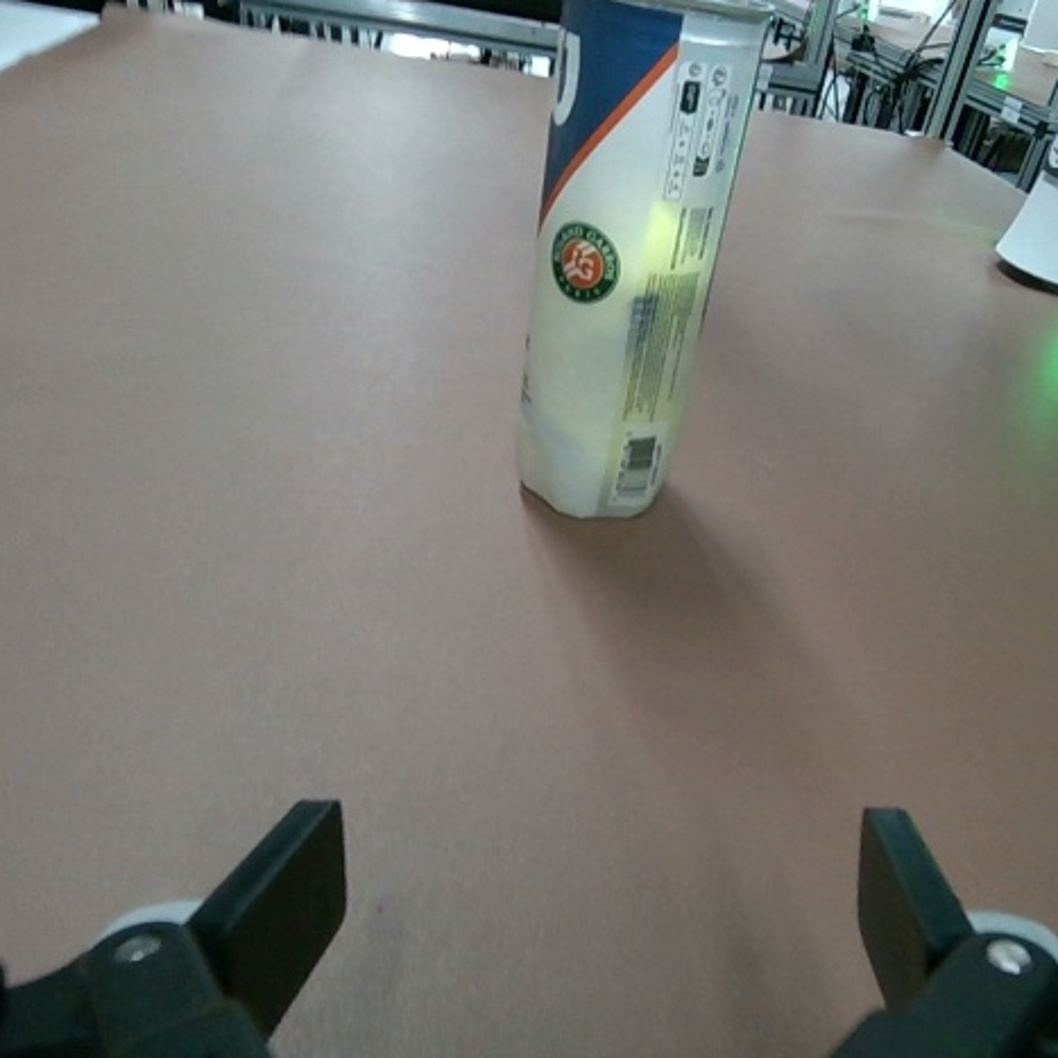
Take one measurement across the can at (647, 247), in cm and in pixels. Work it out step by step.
Physical span: about 6.9 cm
Opposite edges: (537, 236), (715, 255)
Span in the image = sqrt((715 - 537)^2 + (255 - 236)^2) = 179 px
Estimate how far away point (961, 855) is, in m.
0.284
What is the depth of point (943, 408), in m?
0.568
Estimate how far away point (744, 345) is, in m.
0.596
